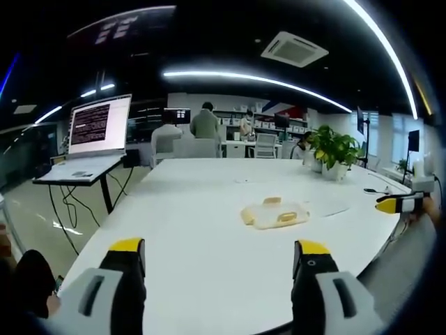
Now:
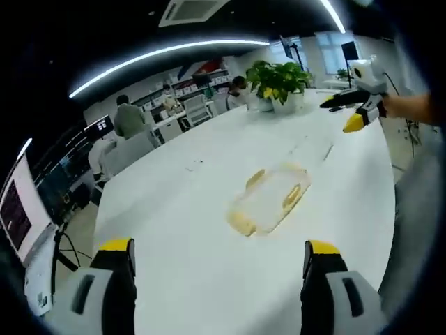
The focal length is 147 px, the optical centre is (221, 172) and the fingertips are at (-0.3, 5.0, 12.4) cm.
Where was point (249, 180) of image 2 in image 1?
[266, 198]
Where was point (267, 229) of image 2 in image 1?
[261, 227]
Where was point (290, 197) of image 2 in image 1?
[284, 216]
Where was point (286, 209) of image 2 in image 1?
[279, 222]
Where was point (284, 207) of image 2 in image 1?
[278, 221]
